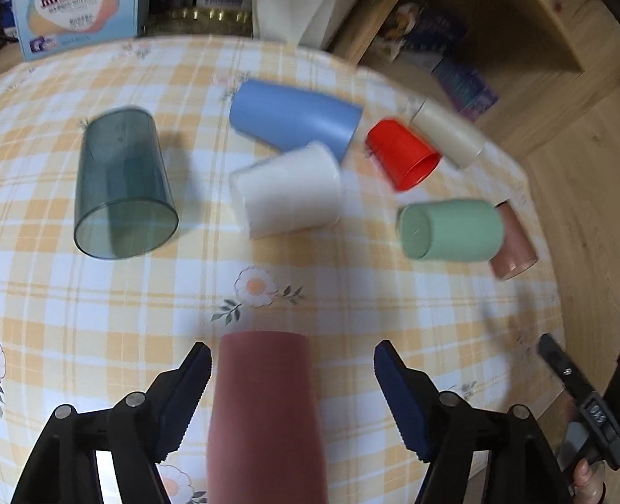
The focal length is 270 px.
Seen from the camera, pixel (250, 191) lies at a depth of 17 cm.
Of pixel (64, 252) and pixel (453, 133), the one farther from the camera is pixel (453, 133).
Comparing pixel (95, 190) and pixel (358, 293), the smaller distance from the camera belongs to pixel (95, 190).
